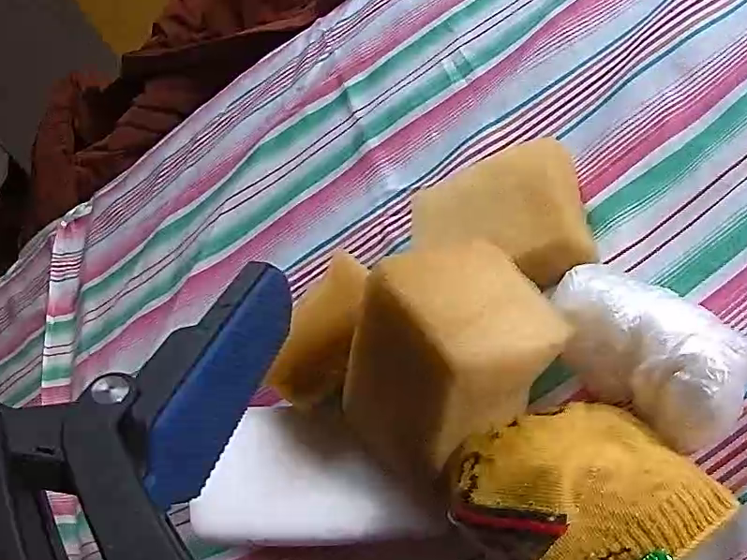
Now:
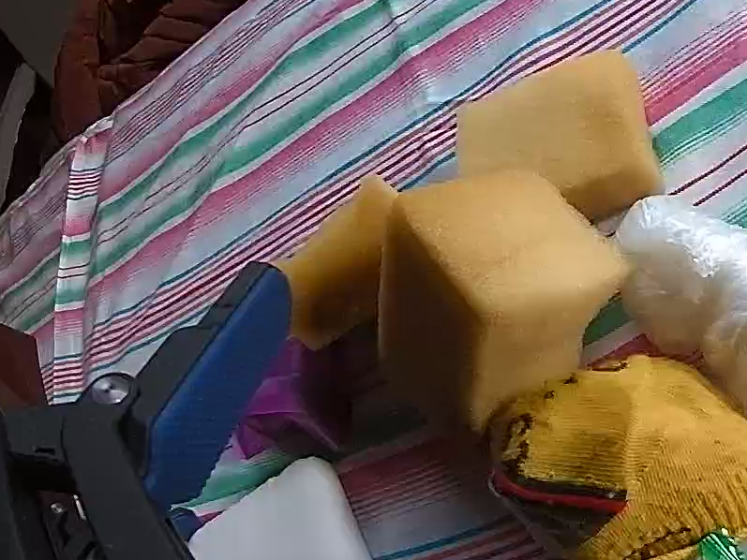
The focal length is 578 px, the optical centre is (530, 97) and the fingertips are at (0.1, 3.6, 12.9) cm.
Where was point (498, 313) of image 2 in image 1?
[467, 365]
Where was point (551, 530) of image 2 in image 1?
[505, 554]
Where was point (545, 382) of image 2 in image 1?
[492, 425]
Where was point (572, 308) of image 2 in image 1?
[527, 360]
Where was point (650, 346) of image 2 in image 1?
[589, 394]
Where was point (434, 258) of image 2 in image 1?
[412, 319]
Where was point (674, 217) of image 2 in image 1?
[598, 280]
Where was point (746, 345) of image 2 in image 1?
[666, 385]
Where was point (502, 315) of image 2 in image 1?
[470, 367]
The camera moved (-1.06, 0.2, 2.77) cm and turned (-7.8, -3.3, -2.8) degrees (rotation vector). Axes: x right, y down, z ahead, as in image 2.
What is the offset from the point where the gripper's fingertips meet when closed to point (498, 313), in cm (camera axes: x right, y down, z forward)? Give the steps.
In image 1: (467, 365)
Lens distortion: too large to triangulate
Depth ≈ 12.5 cm
Right of the camera ≈ -0.7 cm
Down from the camera ≈ 4.9 cm
From the fingertips = (right, down, depth) - fingertips = (-0.7, 4.9, 12.5) - (0.1, 3.6, 12.9) = (-0.8, 1.3, -0.4) cm
Is that point where the fingertips would close? maybe
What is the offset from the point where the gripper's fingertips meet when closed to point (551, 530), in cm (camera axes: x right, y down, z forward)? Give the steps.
In image 1: (505, 554)
Lens distortion: too large to triangulate
Depth ≈ 11.9 cm
Right of the camera ≈ 0.6 cm
Down from the camera ≈ 11.3 cm
From the fingertips = (right, down, depth) - fingertips = (0.6, 11.3, 11.9) - (0.1, 3.6, 12.9) = (0.5, 7.7, -1.0) cm
Is that point where the fingertips would close? no
